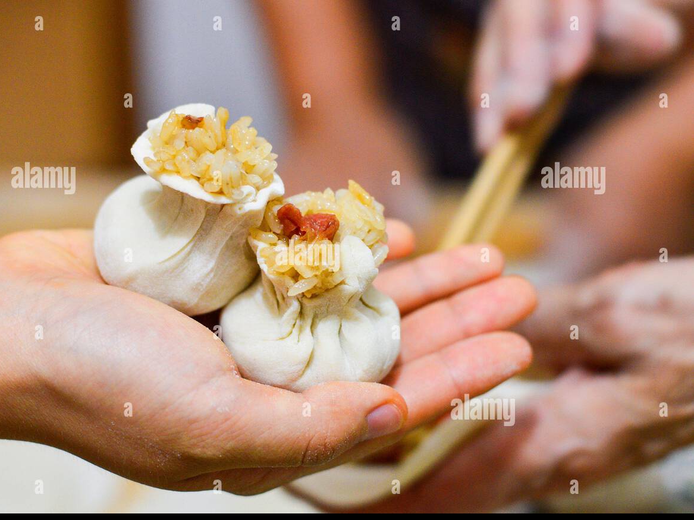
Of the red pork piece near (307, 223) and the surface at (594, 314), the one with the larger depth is the surface at (594, 314).
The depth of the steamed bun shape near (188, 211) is 27.8 cm.
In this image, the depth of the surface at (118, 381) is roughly 24.7 cm.
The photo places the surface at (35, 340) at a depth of 26.3 cm.
